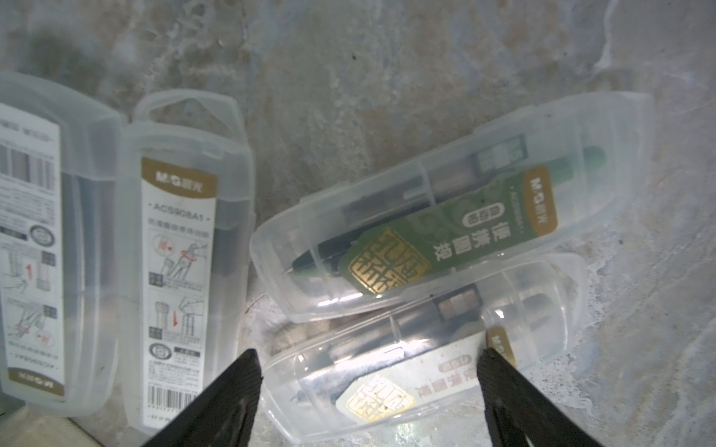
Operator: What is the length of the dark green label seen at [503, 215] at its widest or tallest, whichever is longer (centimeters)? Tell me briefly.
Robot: That's around 7.4 cm.
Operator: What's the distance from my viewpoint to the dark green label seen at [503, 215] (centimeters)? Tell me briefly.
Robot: Around 8.2 cm.
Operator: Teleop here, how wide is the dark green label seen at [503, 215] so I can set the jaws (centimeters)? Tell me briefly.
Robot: Somewhere near 2.2 cm.
